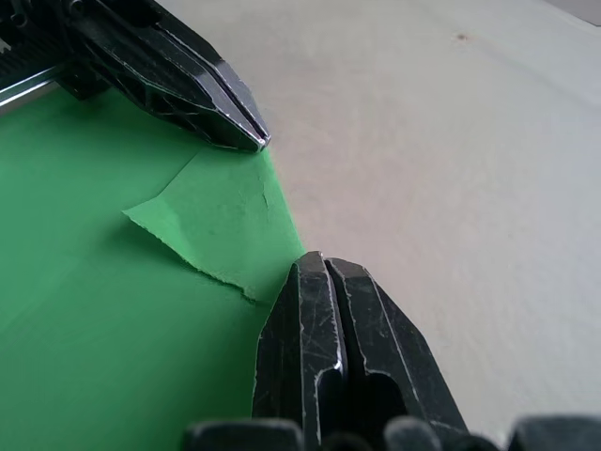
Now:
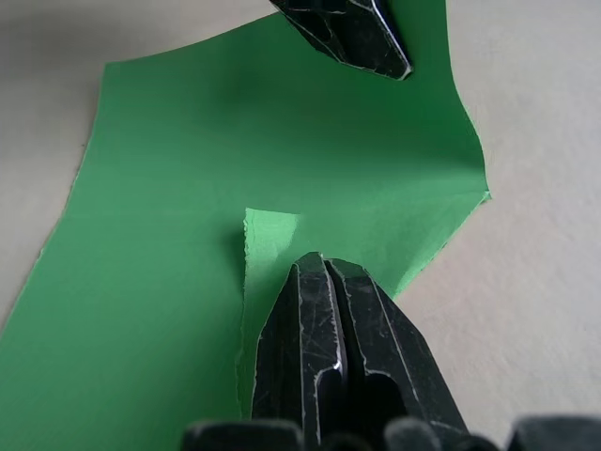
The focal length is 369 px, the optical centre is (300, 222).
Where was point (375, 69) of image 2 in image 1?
moved
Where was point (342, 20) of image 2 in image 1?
moved
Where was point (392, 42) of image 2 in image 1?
moved
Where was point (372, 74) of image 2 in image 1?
moved
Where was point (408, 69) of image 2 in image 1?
moved
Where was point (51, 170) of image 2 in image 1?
out of view
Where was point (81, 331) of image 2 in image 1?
out of view
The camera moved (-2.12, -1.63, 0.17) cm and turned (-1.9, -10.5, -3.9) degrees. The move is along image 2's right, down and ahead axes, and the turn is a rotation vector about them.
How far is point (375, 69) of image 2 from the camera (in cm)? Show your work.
Same point in image 1: it moved, so can't triangulate
Depth ≈ 10.6 cm
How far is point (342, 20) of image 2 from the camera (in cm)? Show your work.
Same point in image 1: it moved, so can't triangulate
Depth ≈ 10.2 cm
